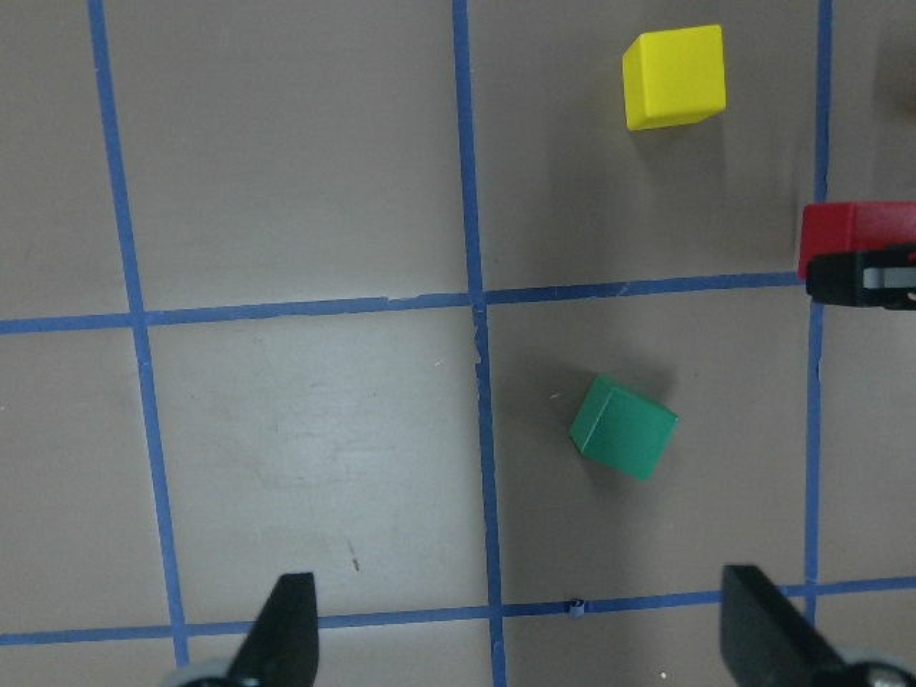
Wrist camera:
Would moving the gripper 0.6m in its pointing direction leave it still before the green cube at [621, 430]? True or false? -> false
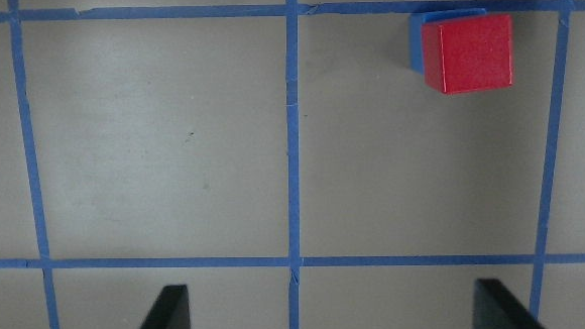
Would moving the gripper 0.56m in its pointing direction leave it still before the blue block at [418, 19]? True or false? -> false
